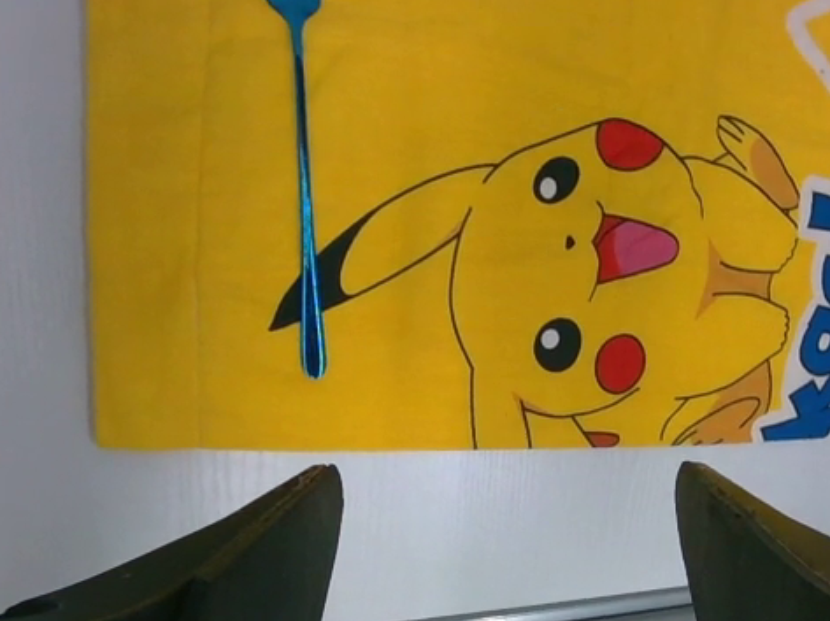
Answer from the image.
To get my fingers lined up with the yellow cloth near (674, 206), which way and how far do I move sideways?
I'd say 9.3 cm right.
gripper pushed 30 cm where it points... still short of the yellow cloth? (yes/no)
no
